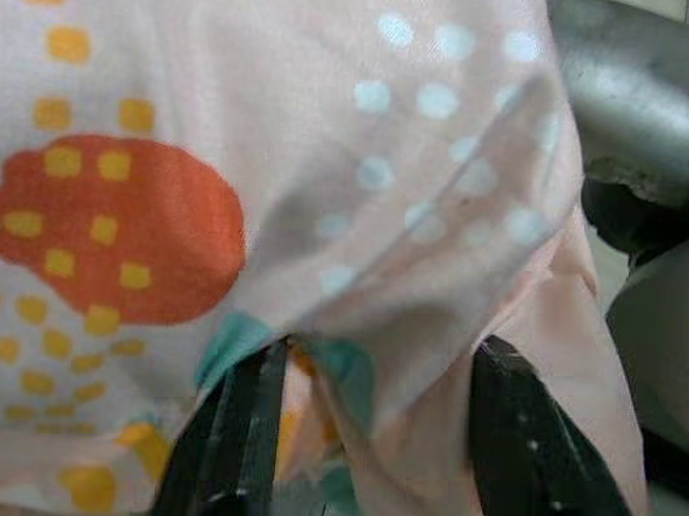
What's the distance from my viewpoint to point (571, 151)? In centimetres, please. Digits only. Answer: 8.6
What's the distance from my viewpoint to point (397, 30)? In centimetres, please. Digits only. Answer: 7.7
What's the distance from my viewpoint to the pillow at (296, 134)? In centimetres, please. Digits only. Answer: 7.4
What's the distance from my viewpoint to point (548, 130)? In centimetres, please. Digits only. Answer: 8.3
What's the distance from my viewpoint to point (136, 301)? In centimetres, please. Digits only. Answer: 7.7
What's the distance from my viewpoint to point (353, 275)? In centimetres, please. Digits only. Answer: 8.4
